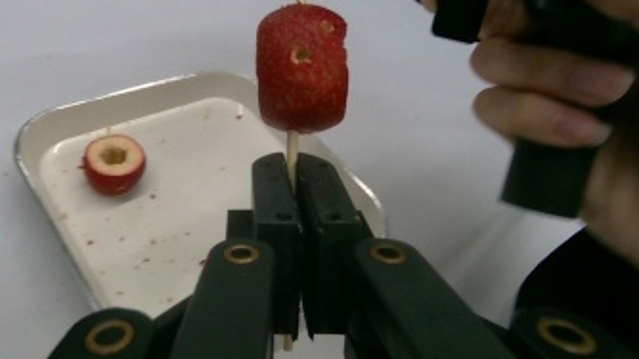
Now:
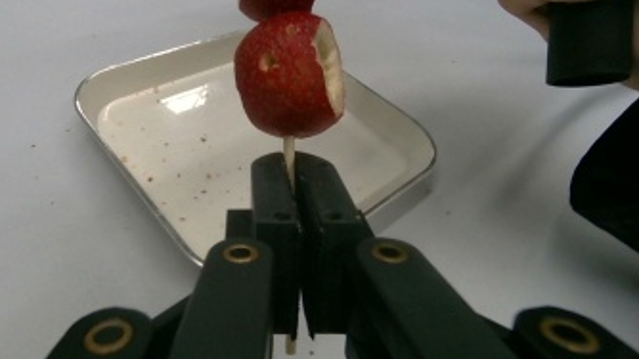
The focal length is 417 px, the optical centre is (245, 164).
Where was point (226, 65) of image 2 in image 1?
[189, 106]
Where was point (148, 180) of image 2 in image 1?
[87, 243]
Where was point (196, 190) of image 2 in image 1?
[138, 258]
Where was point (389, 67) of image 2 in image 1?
[354, 120]
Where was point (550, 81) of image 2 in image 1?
[505, 198]
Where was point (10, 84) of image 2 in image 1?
out of view
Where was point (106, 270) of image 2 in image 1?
[28, 352]
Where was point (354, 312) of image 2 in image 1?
on the gripper
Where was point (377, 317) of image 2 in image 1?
on the gripper
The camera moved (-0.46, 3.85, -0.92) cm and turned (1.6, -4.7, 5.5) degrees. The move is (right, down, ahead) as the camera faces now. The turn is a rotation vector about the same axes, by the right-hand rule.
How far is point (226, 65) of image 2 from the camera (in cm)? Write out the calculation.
In image 1: (189, 106)
Lens distortion: small
Corrected for the turn = (189, 106) rotated by (-1.6, 4.7, -5.5) degrees = (219, 122)
Parallax in y = 122 - 65 = 57 px
Pixels from centre = 122 - 164 = -42 px
Depth = (focal length * move down - pixels from centre * move ahead) / parallax = (417 * 3.85 - (-42) * (-0.92)) / 57 = (1605.45 - 38.64) / 57 = 1566.81 / 57 = 27.5 cm
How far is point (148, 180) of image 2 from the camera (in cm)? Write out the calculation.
In image 1: (87, 243)
Lens distortion: small
Corrected for the turn = (87, 243) rotated by (-1.6, 4.7, -5.5) degrees = (133, 266)
Parallax in y = 266 - 180 = 86 px
Pixels from centre = 266 - 164 = 102 px
Depth = (focal length * move down - pixels from centre * move ahead) / parallax = (417 * 3.85 - 102 * (-0.92)) / 86 = (1605.45 - (-93.84)) / 86 = 1699.29 / 86 = 19.8 cm
